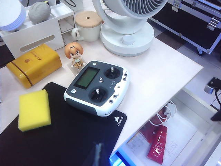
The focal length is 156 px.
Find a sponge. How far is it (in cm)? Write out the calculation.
Location: (33, 110)
Edge pixels: (30, 92), (35, 128)
Size in the image = √((35 - 30)² + (128 - 92)²) = 36 px
Real size ≈ 10.1 cm
Distance from the camera = focal length × real size / size in the image = 156 × 10.1 / 36 = 43.8 cm
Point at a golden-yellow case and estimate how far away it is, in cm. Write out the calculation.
Location: (34, 64)
Edge pixels: (17, 76), (56, 52)
Size in the image = √((56 - 17)² + (76 - 52)²) = 46 px
Real size ≈ 13.2 cm
Distance from the camera = focal length × real size / size in the image = 156 × 13.2 / 46 = 44.8 cm
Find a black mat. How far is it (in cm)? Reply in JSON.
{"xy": [69, 138], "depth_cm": 39.7}
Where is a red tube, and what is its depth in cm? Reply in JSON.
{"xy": [157, 144], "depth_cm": 54.0}
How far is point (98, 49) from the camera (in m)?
0.61
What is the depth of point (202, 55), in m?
1.78
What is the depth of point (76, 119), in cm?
42.9
